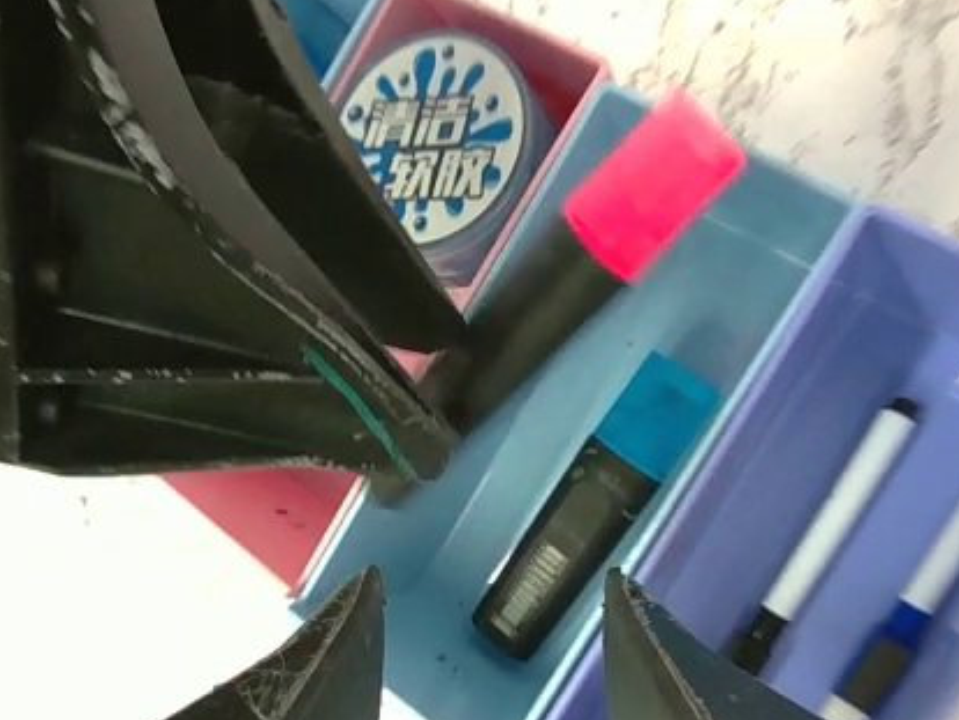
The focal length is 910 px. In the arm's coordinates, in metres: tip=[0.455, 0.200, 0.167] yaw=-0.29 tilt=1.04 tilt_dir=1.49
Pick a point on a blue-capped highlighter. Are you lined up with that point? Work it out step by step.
Blue-capped highlighter: at (656, 420)
Going straight down, the gripper lands at: (657, 597)
Error right in the image: about 0.006 m
Error up in the image: about 0.054 m
Image right, in the arm's axes = (cos(yaw), sin(yaw)) = (cos(-0.29), sin(-0.29)) = (0.958, -0.286)
Image up, in the arm's axes = (-sin(yaw), cos(yaw)) = (0.286, 0.958)
Move = error right * image right + error up * image up = 0.006 * (0.958, -0.286) + 0.054 * (0.286, 0.958) = (0.021, 0.050) m
Goal = tip + move = (0.455, 0.200) + (0.021, 0.050) = (0.476, 0.250) m
Length of the move = sqrt(0.021^2 + 0.050^2) = 0.054 m
Lined up (within 0.02 m)? 0.054 >= 0.02, so no
